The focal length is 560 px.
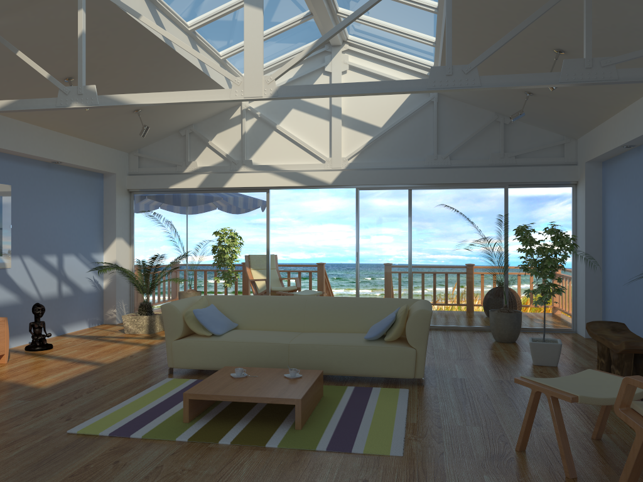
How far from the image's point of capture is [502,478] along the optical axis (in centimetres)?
285

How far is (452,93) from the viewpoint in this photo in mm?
7416

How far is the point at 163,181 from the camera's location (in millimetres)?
8307

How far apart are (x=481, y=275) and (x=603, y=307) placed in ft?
4.97

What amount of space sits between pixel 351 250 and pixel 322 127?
6830 millimetres

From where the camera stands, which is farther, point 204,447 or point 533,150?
point 533,150

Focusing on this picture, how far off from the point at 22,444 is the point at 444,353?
4111 millimetres

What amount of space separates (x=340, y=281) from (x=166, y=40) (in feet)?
31.4

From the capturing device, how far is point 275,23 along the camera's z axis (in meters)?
6.88

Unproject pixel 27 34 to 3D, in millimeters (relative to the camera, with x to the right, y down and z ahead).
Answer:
(-2500, -1757, 4742)

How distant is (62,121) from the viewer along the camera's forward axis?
6.58 metres

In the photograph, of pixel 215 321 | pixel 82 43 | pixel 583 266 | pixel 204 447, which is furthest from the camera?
pixel 583 266

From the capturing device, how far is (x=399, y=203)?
7.75 metres

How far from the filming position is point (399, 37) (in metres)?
7.00

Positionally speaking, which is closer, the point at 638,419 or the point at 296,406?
the point at 638,419

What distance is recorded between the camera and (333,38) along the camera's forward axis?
7.60 m

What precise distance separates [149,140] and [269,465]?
6.34 m

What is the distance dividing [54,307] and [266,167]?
3378 millimetres

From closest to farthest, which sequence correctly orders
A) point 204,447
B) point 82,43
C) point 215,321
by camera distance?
point 204,447
point 82,43
point 215,321

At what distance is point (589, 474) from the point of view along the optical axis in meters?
2.90

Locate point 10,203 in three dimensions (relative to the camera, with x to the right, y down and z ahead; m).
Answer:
(-3.52, -0.43, 6.30)

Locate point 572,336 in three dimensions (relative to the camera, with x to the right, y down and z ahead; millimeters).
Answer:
(3194, 1216, 7072)

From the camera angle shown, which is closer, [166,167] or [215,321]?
[215,321]
